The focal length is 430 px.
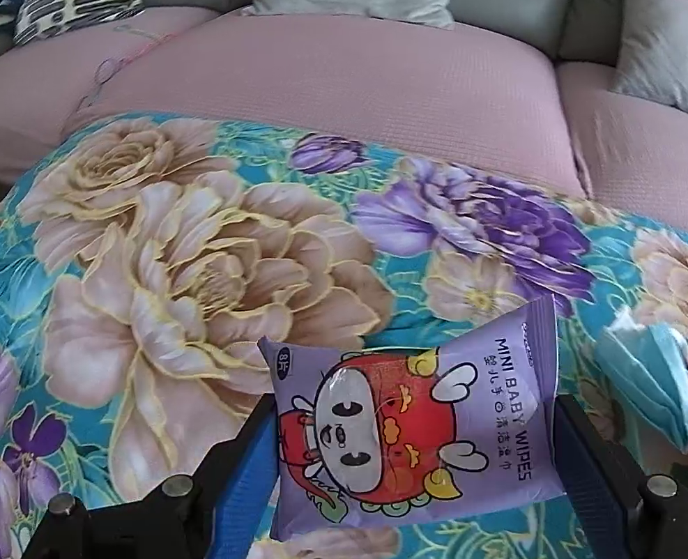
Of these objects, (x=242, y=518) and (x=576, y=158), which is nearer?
(x=242, y=518)

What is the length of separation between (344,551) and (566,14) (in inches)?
39.75

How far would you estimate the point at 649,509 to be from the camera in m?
0.054

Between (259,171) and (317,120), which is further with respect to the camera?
(317,120)

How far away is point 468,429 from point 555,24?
0.959 metres

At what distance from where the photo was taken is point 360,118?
45.9 centimetres

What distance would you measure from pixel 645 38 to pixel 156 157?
794 millimetres

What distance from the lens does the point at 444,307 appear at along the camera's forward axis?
0.955 ft

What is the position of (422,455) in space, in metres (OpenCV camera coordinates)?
(0.018, 0.042, 0.096)

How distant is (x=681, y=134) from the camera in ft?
1.615

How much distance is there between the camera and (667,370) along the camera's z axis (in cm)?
18.2

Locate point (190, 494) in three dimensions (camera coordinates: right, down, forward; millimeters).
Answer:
(-31, 40, 72)

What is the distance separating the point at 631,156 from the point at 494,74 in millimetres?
237

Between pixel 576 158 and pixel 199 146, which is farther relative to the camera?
pixel 576 158

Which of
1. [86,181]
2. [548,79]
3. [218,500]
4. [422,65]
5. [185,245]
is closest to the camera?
[218,500]

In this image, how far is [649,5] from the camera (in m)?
0.524

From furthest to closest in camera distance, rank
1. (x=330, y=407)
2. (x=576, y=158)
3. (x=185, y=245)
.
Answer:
(x=576, y=158)
(x=185, y=245)
(x=330, y=407)

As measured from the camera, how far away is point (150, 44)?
2.387ft

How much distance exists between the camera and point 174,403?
0.247 meters

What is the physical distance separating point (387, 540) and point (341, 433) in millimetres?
141

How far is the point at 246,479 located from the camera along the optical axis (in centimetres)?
8.2

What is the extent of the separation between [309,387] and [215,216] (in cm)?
27.1

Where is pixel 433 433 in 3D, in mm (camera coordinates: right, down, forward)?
(21, 37, 97)
